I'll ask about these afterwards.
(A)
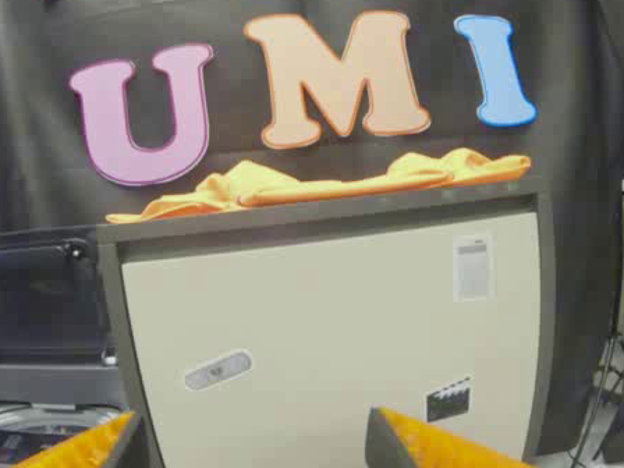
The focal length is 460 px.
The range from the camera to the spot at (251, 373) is 380 millimeters.
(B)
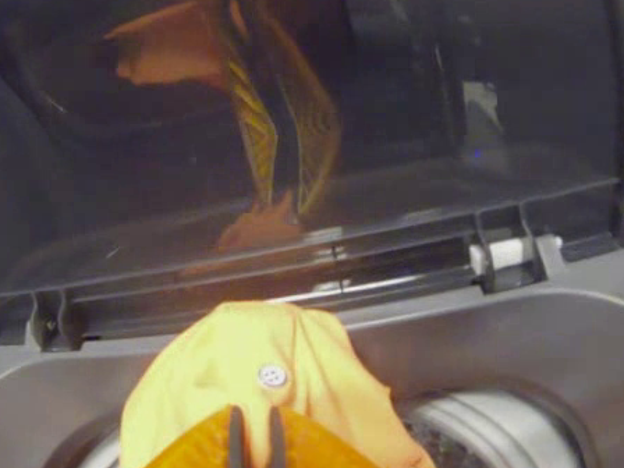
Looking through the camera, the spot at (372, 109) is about 266 millimeters away.
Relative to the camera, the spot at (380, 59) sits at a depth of 253 millimeters.
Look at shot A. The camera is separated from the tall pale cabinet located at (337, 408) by 393 millimeters.
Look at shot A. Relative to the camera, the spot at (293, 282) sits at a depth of 375 millimeters.
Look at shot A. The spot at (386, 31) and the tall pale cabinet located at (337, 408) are 871 millimeters apart.
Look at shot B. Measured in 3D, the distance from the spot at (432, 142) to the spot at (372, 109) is 45 millimeters.
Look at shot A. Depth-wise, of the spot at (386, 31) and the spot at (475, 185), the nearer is the spot at (475, 185).
